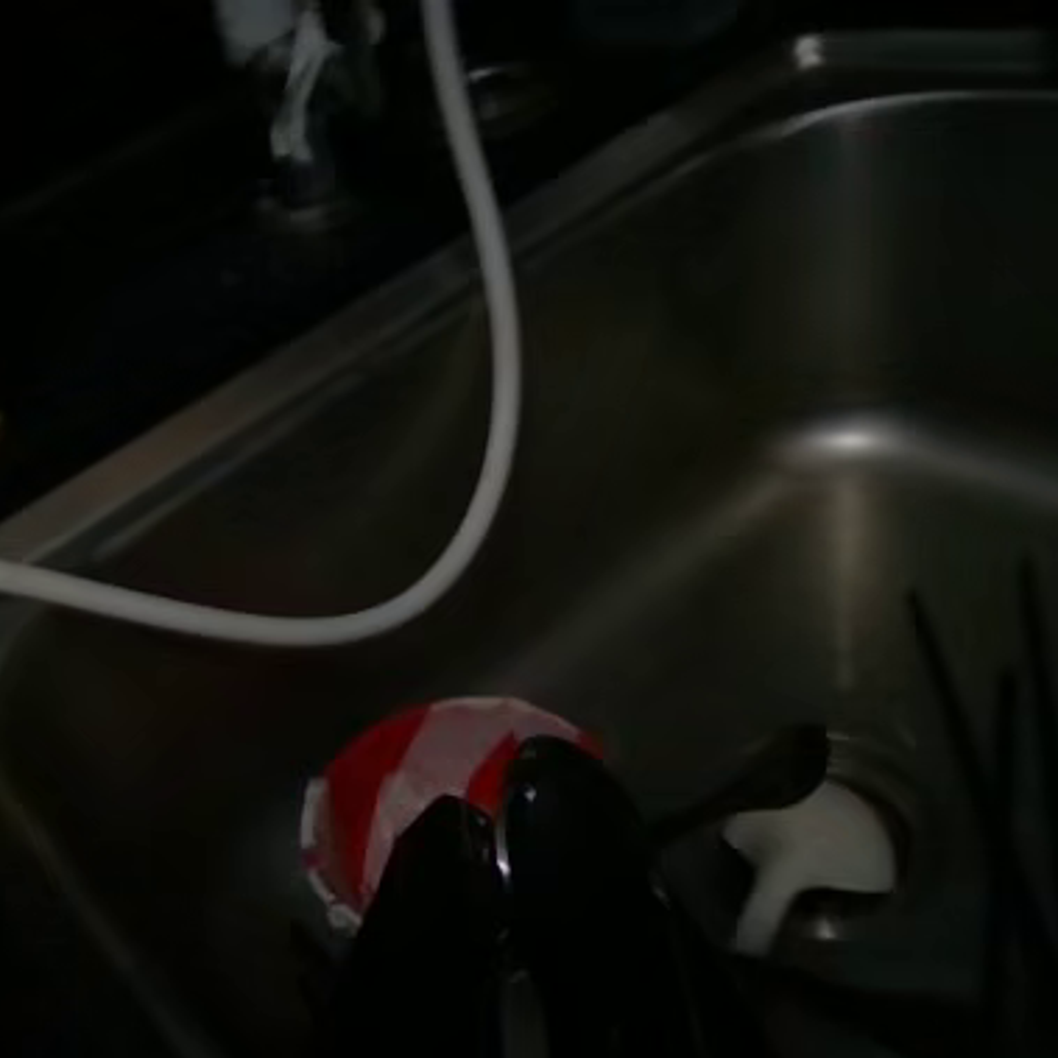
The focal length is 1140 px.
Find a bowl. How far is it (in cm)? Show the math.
Position in the image: (395, 796)
Endpoints: (304, 867), (533, 707)
Size in the image = sqrt((533 - 304)^2 + (867 - 707)^2) = 279 px
Actual size ≈ 12.2 cm
Depth = focal length * actual size / size in the image = 1140 * 12.2 / 279 = 49.8 cm
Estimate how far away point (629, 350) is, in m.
0.531
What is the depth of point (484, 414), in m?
0.496
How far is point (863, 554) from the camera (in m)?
0.586
